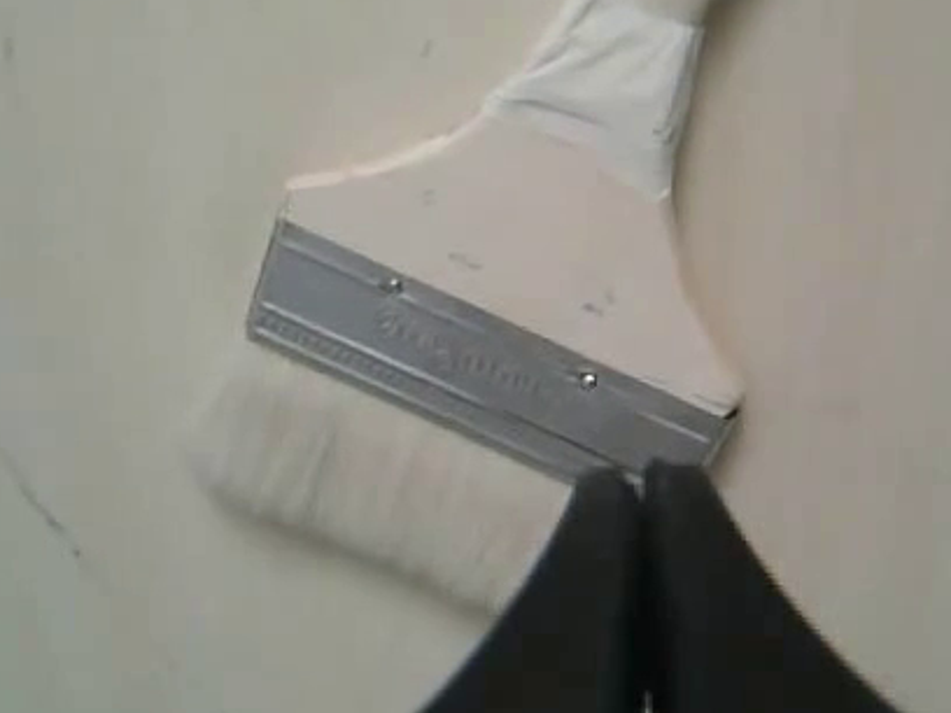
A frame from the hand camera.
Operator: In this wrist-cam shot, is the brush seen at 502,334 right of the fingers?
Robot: No.
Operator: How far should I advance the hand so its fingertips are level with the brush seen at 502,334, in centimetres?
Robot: 9.5
